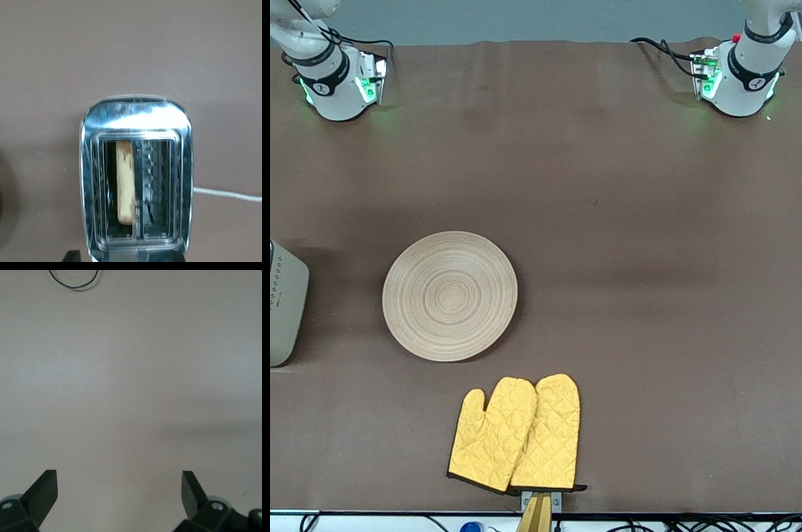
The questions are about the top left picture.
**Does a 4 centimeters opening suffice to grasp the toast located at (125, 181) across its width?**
Yes

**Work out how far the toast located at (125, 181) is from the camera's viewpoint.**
34.6 centimeters

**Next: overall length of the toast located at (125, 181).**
11.2 centimeters

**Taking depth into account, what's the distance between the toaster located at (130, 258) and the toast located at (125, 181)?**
11.6 centimeters

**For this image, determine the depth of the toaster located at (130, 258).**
37.7 centimeters

